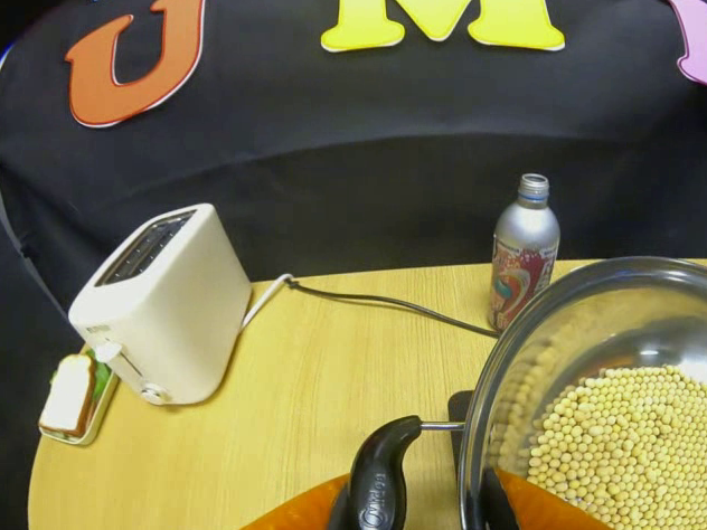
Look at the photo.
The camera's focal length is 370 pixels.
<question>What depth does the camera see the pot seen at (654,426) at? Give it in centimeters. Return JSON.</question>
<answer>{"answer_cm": 13.1}</answer>
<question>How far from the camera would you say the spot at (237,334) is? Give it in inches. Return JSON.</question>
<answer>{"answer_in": 16.8}</answer>
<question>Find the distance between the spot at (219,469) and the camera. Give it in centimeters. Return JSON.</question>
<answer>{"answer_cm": 26.9}</answer>
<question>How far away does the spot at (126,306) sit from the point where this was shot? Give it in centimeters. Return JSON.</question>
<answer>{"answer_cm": 27.1}</answer>
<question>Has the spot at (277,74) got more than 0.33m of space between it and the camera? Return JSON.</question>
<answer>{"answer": true}</answer>
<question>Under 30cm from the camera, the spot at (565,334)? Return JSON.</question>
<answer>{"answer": true}</answer>
